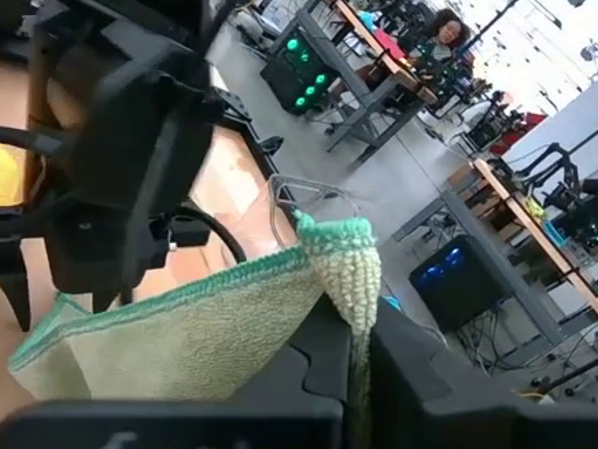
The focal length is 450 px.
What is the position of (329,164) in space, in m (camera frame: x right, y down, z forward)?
(0.244, -0.472, 3.478)

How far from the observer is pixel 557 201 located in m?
3.168

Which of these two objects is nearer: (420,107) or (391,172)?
(420,107)

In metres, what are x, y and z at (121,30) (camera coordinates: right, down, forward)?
(-0.079, -0.086, 0.200)

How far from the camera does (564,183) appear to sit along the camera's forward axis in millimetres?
3148

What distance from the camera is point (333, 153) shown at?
369.7cm

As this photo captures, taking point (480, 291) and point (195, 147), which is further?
point (480, 291)

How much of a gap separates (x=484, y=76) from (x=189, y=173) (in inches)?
219.69

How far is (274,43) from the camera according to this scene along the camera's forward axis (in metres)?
3.902

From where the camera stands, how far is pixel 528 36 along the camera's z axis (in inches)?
192.00

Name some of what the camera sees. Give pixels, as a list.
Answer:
- sage towel (340, 258)

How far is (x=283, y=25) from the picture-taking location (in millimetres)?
4289

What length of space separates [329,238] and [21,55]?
525 mm

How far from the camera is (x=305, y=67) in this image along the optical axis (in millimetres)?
3528

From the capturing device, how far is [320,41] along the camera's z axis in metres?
3.522

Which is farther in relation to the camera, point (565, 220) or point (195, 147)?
point (565, 220)

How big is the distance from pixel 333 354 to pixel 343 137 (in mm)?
3706

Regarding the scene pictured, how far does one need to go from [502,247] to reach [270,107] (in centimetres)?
196.0
